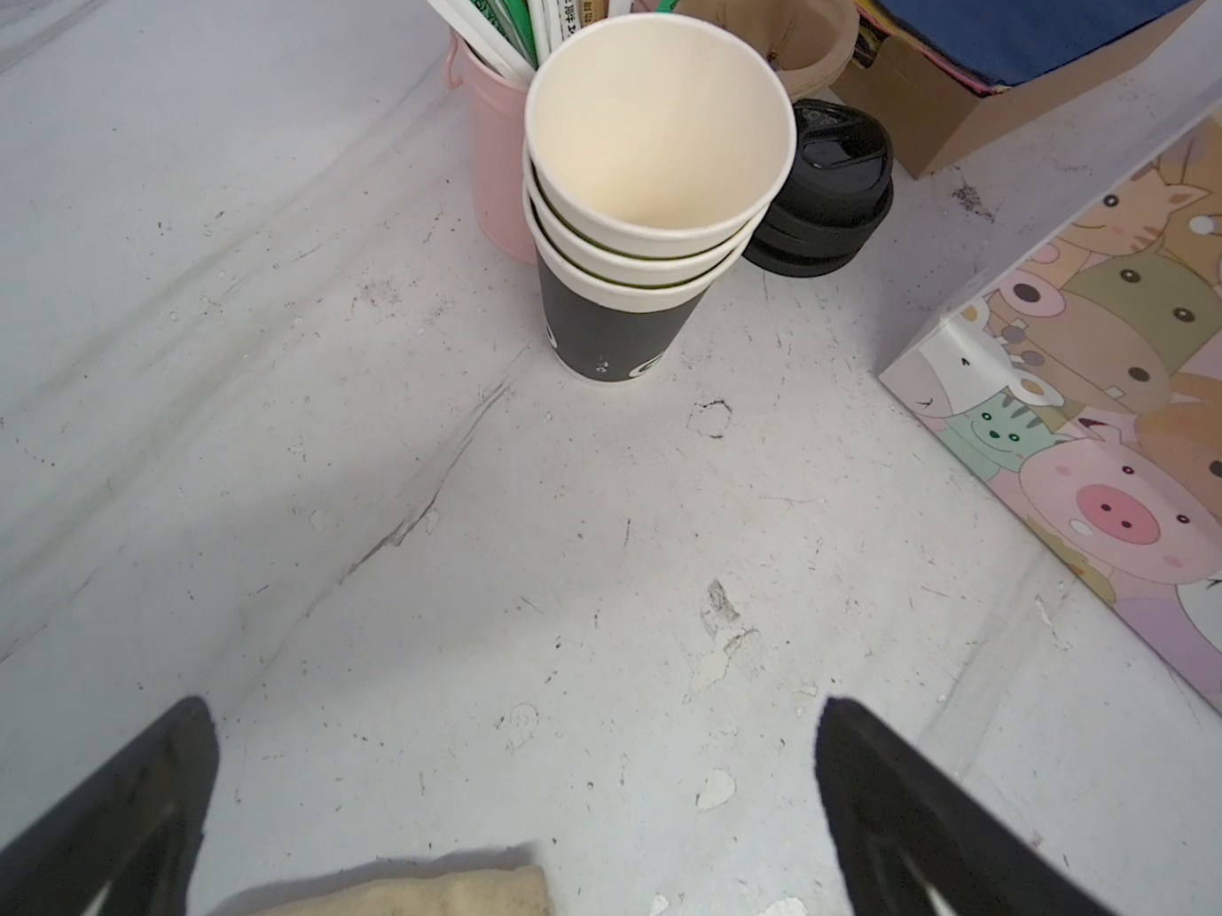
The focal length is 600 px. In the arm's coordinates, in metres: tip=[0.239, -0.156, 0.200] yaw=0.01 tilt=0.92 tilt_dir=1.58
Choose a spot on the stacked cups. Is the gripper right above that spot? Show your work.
Stacked cups: pixel (646, 176)
Going straight down, the gripper lands at: (528, 713)
Error right in the image ≈ 0.052 m
Error up in the image ≈ 0.192 m
Image right, in the arm's axes = (cos(yaw), sin(yaw)) = (cos(0.01), sin(0.01)) = (1.000, 0.010)
Image up, in the arm's axes = (-sin(yaw), cos(yaw)) = (-0.010, 1.000)
Move = error right * image right + error up * image up = 0.052 * (1.000, 0.010) + 0.192 * (-0.010, 1.000) = (0.050, 0.193) m
Target = tip + move = (0.239, -0.156) + (0.050, 0.193) = (0.289, 0.037) m
Distance to move = sqrt(0.050^2 + 0.193^2) = 0.199 m
Lined up (within 0.02 m)? 0.199 >= 0.02, so no
